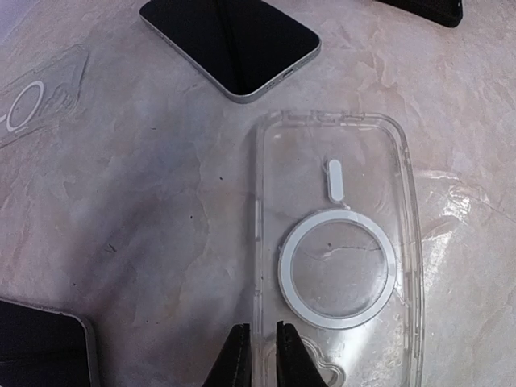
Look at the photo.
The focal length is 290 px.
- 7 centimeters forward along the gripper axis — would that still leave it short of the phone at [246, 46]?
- yes
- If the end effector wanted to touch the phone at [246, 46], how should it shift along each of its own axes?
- left 0.8 centimeters; up 9.9 centimeters; forward 12.4 centimeters
